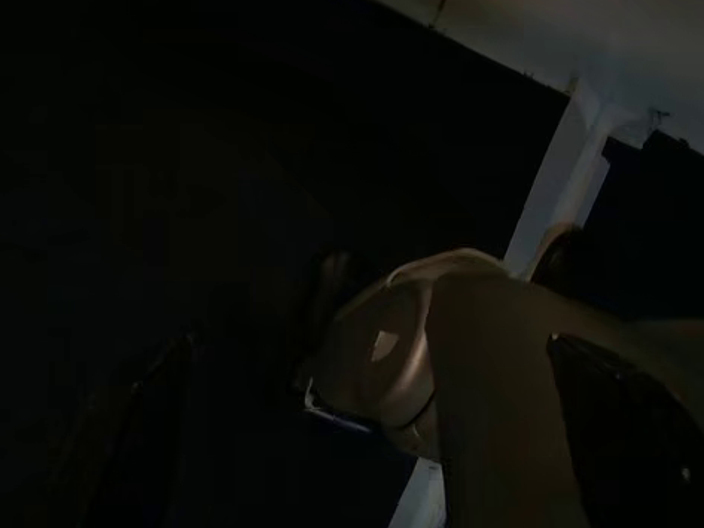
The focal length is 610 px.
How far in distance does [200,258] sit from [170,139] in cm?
11.3

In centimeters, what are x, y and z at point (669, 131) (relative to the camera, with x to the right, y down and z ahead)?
(34.6, -14.4, 67.2)

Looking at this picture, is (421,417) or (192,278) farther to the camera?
(192,278)

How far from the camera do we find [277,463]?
0.61 m

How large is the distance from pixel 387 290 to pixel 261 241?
0.881 ft

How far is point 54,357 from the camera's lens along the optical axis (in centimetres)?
55.4

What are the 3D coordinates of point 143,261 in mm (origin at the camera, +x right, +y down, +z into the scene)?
(-196, -3, 566)

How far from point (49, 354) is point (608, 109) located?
614 millimetres

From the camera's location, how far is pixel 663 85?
665 mm

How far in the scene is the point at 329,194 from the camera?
1.960ft

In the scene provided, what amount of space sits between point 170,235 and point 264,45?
0.20 meters

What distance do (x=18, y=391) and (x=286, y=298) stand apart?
263 millimetres

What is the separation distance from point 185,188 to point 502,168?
32.0cm

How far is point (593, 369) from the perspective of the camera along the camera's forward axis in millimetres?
99

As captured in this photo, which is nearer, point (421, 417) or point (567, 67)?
point (421, 417)

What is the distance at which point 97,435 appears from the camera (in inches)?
3.00

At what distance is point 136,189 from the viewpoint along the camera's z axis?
0.56 metres

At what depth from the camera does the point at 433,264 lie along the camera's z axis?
320 millimetres

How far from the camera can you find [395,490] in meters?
0.66

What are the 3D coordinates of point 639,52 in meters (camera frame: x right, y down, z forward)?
(0.304, -0.224, 0.655)
